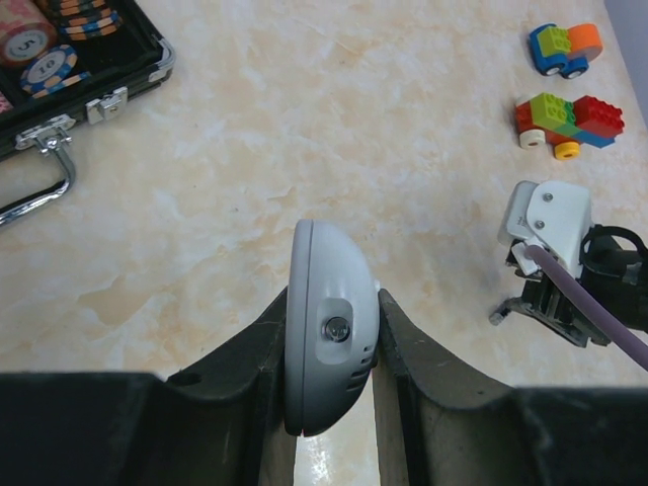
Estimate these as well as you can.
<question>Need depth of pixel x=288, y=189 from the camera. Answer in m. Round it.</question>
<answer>0.36</answer>
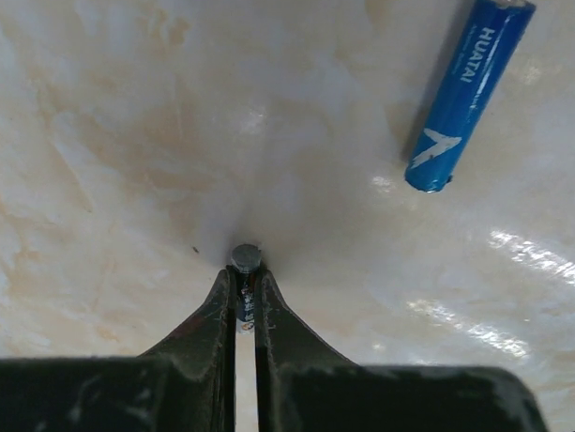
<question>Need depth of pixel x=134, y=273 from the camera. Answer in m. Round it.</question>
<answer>0.16</answer>
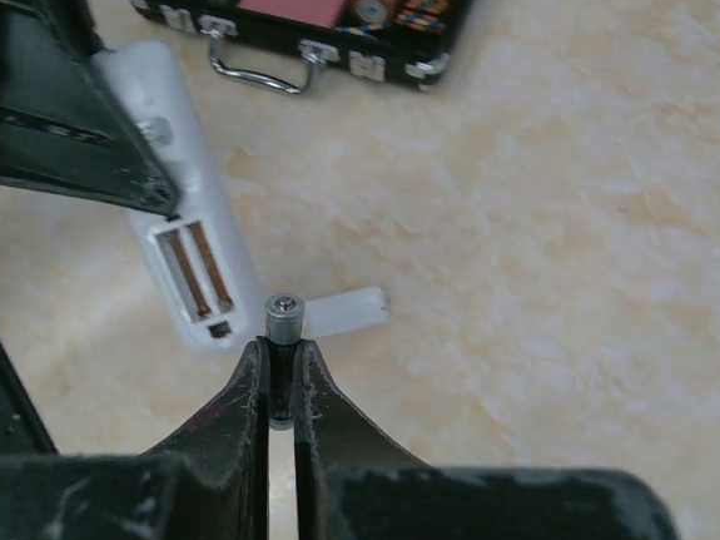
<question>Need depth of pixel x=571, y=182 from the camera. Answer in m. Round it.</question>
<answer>0.43</answer>
